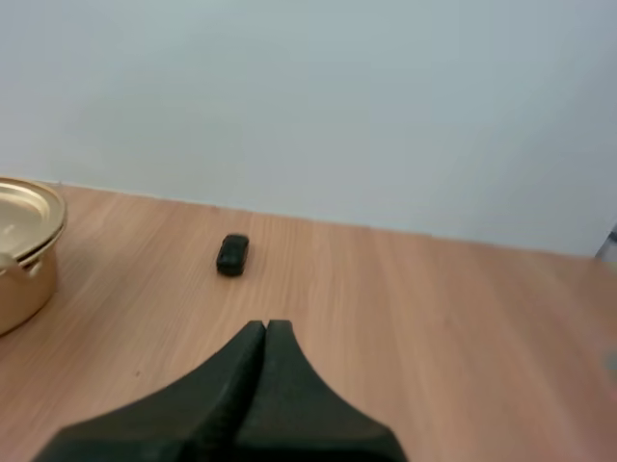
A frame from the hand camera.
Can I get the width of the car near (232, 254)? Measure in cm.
2.9 centimeters
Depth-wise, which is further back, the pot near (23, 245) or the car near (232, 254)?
the car
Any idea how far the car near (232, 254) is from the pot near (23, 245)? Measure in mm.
173 millimeters
